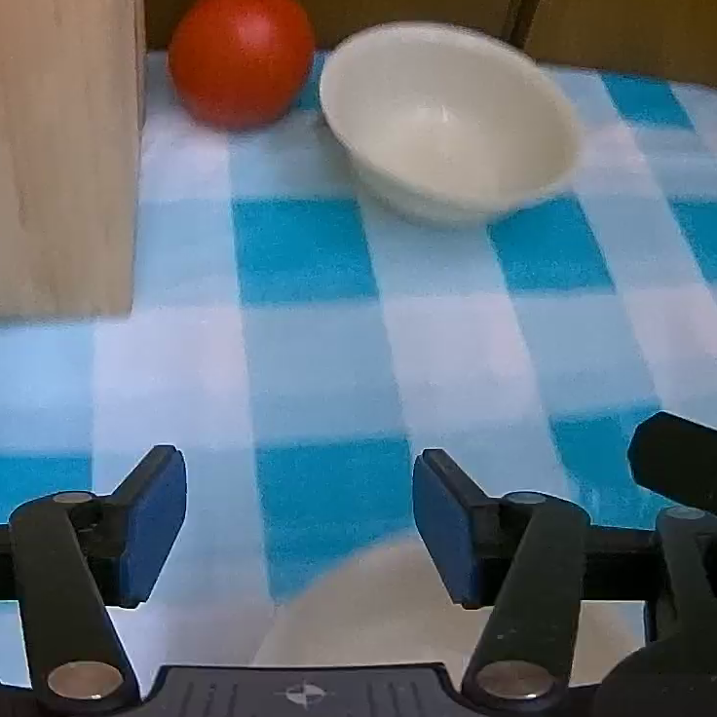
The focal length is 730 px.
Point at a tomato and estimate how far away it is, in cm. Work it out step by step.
Location: (244, 44)
Edge pixels: (182, 19), (298, 91)
Apparent size = sqrt((298 - 182)^2 + (91 - 19)^2) = 137 px
Actual size: about 6.1 cm
Depth = focal length * actual size / apparent size = 730 * 6.1 / 137 = 32.5 cm
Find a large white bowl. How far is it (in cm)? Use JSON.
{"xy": [449, 123], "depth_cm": 34.2}
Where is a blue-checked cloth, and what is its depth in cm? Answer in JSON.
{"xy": [303, 338], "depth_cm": 27.9}
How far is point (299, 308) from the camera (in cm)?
28.6
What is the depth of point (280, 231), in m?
0.307
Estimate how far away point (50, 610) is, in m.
0.072
